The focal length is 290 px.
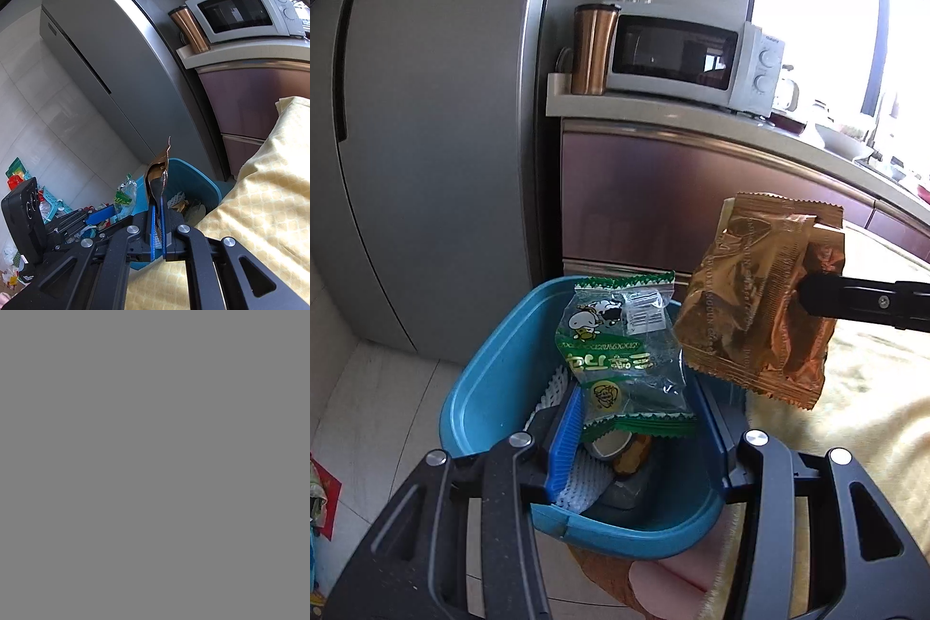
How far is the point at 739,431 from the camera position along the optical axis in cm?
8.3

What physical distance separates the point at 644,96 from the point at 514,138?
29.4 centimetres

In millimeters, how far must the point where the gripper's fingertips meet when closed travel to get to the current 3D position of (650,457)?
246

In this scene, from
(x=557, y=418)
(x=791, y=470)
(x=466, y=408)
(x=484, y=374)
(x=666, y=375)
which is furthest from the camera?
(x=484, y=374)

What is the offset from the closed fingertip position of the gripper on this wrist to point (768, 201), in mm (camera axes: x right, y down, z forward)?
(71, -91, 2)

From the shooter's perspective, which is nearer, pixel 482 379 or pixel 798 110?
pixel 482 379

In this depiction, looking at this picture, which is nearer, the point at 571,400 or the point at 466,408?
the point at 571,400

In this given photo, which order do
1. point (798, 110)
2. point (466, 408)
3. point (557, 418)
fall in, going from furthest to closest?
point (798, 110) > point (466, 408) > point (557, 418)

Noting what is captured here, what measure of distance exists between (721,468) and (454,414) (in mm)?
162

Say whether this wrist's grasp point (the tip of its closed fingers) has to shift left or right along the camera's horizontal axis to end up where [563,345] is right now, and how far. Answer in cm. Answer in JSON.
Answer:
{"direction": "left", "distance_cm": 3.2}

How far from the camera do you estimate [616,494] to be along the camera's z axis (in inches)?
11.51

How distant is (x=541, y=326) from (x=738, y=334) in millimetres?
179

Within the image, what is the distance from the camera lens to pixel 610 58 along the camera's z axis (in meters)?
0.493

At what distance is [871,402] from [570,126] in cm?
57.6

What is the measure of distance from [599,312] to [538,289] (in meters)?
0.134

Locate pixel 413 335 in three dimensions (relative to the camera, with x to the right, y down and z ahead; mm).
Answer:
(-688, 86, 797)

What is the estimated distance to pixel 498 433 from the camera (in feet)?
0.700

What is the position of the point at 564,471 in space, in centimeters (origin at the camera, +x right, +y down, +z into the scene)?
(-1.8, 4.9, 7.8)

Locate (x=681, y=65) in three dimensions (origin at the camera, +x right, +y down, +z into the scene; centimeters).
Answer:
(13.0, -55.9, 48.7)

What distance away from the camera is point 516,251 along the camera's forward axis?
1.810 feet

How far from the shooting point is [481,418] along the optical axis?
18.9 centimetres

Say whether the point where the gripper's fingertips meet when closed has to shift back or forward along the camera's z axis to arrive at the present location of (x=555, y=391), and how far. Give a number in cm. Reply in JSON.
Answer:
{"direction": "forward", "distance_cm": 15.3}

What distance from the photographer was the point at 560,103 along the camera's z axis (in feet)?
1.382

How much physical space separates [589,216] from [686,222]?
20.5 centimetres

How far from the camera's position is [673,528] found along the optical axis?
5.13 inches

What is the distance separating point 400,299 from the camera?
67.9 cm

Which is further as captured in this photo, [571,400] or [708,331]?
[708,331]
